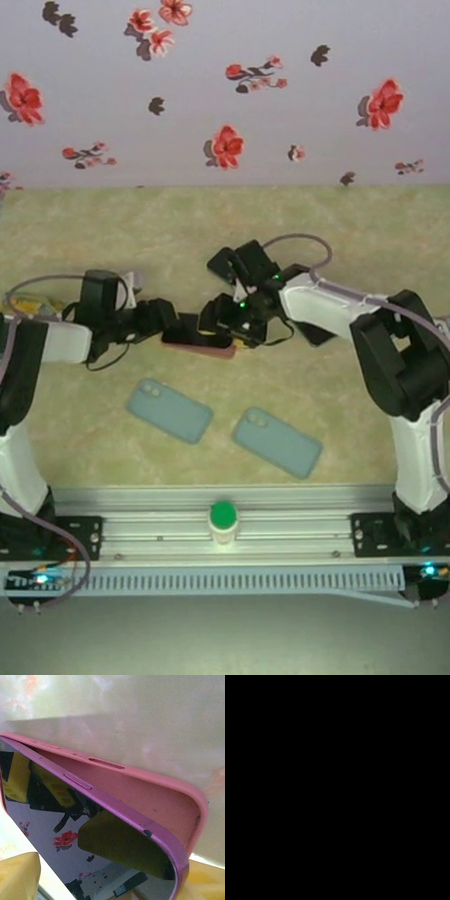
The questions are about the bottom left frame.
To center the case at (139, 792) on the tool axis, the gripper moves 24 mm right and 30 mm up.
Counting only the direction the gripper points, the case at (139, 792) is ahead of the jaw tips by 16 mm.
